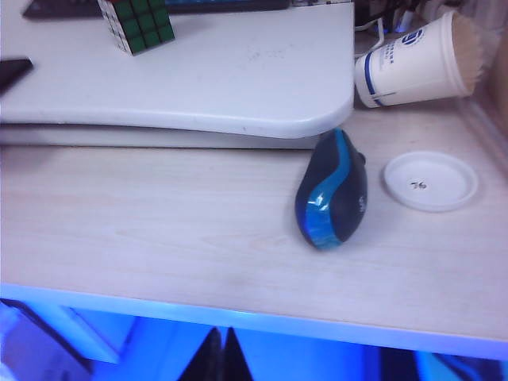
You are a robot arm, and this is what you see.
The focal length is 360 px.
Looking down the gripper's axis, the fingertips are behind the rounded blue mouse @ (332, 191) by 13.6 cm.
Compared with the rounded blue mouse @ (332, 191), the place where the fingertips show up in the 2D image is lower.
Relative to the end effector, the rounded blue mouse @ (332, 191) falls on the right.
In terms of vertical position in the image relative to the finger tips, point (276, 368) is further down.
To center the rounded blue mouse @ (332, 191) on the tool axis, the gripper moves 5.4 cm to the right and 4.1 cm down.
